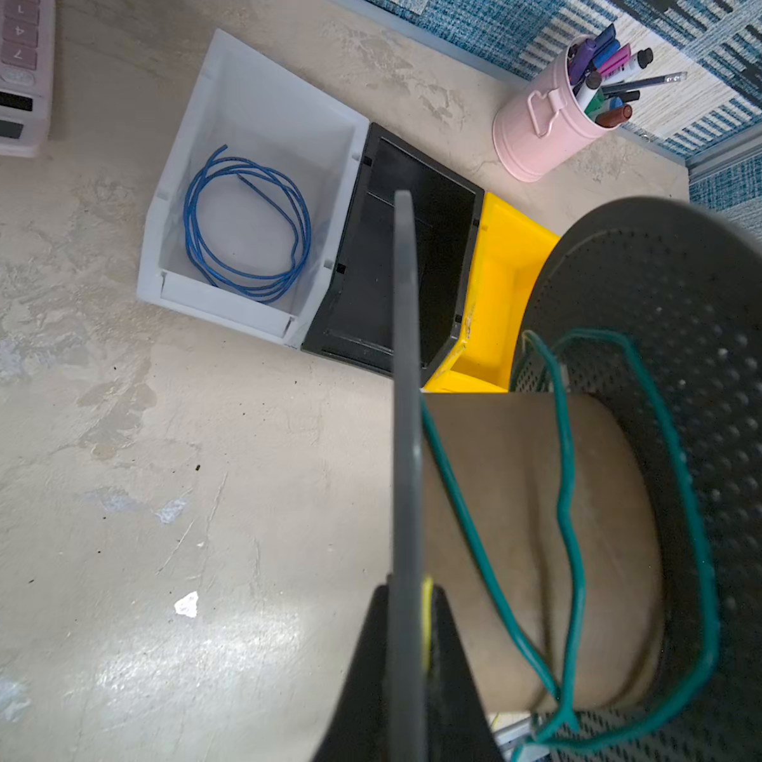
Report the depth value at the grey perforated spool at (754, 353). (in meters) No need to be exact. 0.08 meters
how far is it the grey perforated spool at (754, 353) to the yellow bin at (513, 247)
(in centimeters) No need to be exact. 41 centimeters
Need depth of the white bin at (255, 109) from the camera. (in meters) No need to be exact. 0.34 meters
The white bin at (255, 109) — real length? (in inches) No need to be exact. 7 inches
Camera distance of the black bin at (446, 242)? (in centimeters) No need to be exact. 43 centimeters
